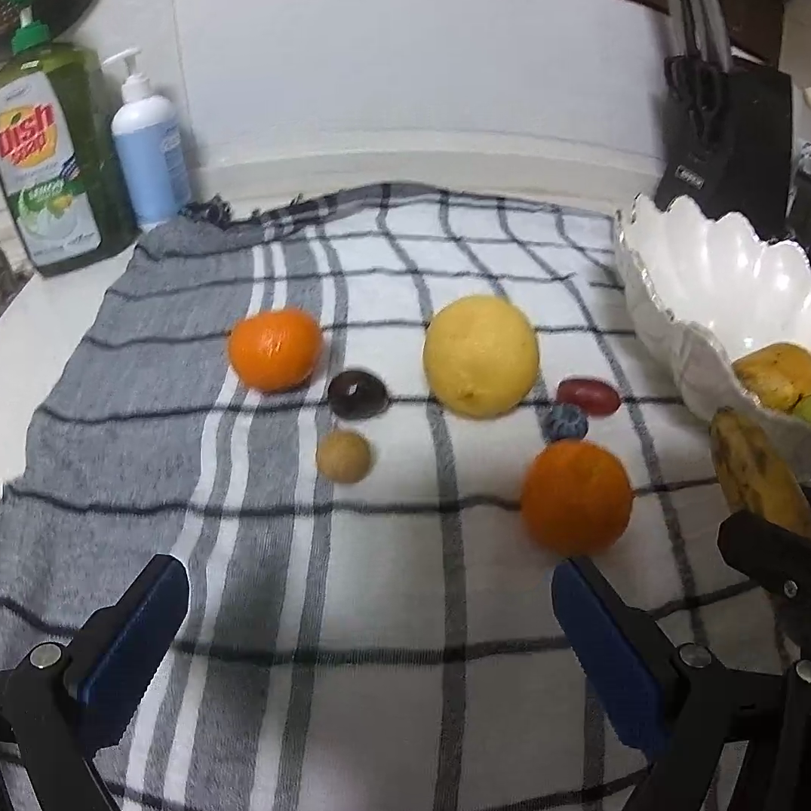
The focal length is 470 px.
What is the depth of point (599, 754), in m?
0.119
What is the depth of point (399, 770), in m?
0.123
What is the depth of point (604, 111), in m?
0.367
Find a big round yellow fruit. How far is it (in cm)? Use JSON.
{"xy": [481, 348], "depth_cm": 19.1}
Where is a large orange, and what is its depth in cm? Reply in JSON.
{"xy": [578, 497], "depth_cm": 15.6}
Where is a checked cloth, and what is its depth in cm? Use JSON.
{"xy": [368, 708], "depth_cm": 13.8}
